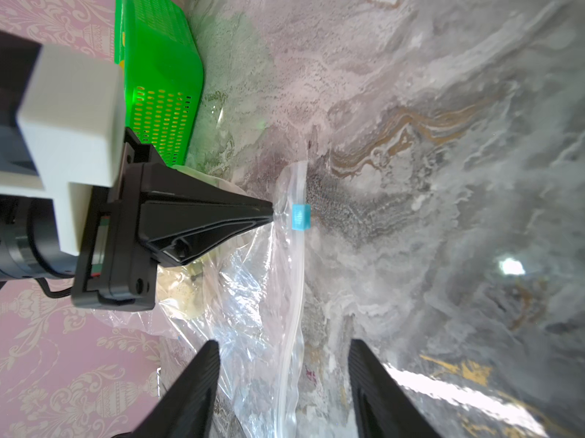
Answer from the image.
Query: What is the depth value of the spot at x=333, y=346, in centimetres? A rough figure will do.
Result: About 16 centimetres.
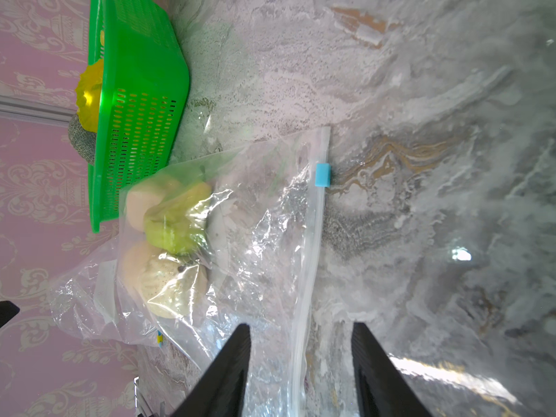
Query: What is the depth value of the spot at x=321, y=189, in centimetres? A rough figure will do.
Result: About 16 centimetres.
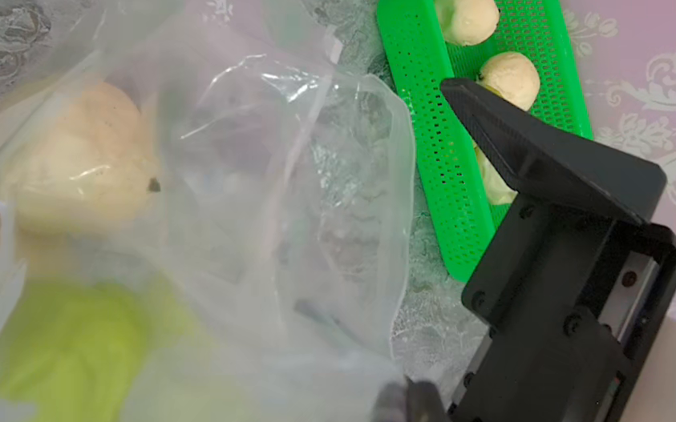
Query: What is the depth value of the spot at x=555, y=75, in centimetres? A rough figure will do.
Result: About 63 centimetres.
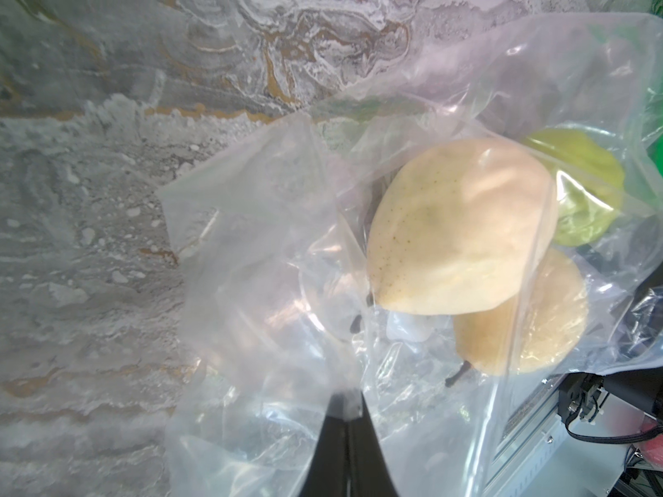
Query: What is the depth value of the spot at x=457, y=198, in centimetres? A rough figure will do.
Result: About 11 centimetres.
